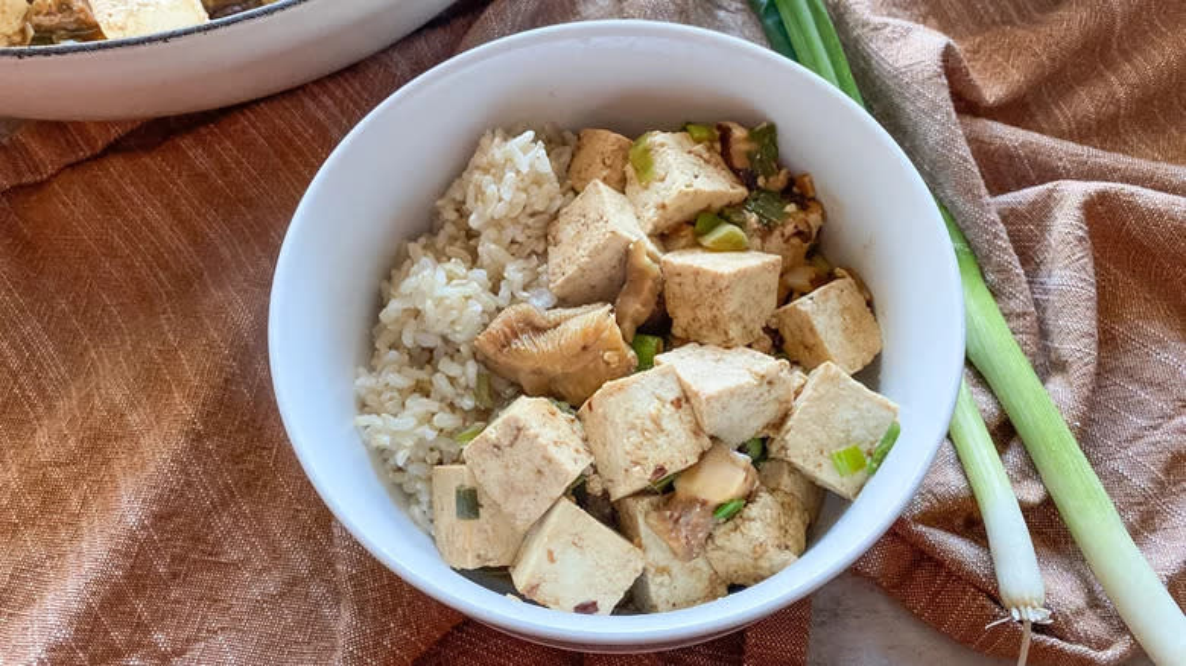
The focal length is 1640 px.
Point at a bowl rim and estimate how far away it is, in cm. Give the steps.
Pixel: (572, 622)
Edges: (523, 32), (675, 640)
Size in pixels = sqrt((675 - 523)^2 + (640 - 32)^2) = 627 px
Real size: about 13.8 cm
Depth = focal length * real size / size in pixels = 1640 * 13.8 / 627 = 36.1 cm
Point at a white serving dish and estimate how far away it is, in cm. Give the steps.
Pixel: (622, 101)
Edges: (275, 295), (951, 265)
Size in pixels = sqrt((951 - 275)^2 + (295 - 265)^2) = 677 px
Real size: about 16.9 cm
Depth = focal length * real size / size in pixels = 1640 * 16.9 / 677 = 40.9 cm
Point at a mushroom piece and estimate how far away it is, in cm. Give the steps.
Pixel: (557, 350)
Edges: (475, 342), (637, 359)
Size in pixels = sqrt((637 - 475)^2 + (359 - 342)^2) = 163 px
Real size: about 4.0 cm
Depth = focal length * real size / size in pixels = 1640 * 4.0 / 163 = 40.2 cm
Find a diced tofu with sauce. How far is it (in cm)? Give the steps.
Pixel: (735, 390)
Edges: (656, 361), (789, 408)
Size in pixels = sqrt((789 - 656)^2 + (408 - 361)^2) = 141 px
Real size: about 3.3 cm
Depth = focal length * real size / size in pixels = 1640 * 3.3 / 141 = 38.4 cm
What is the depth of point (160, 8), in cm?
42.5
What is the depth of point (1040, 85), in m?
0.49
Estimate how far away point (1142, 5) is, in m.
0.49
